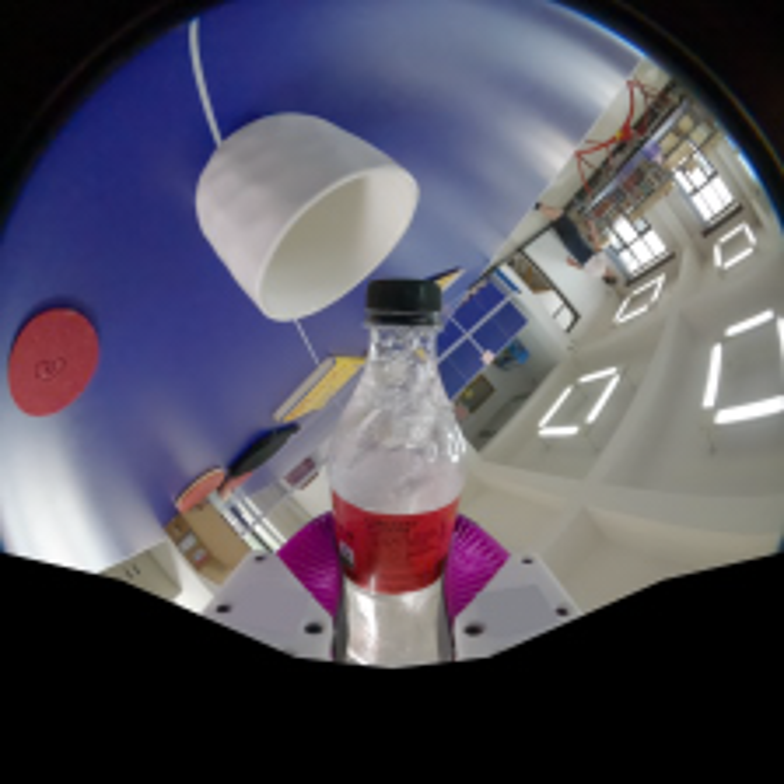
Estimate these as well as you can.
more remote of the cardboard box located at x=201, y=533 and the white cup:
cardboard box
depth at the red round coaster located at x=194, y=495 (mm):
565
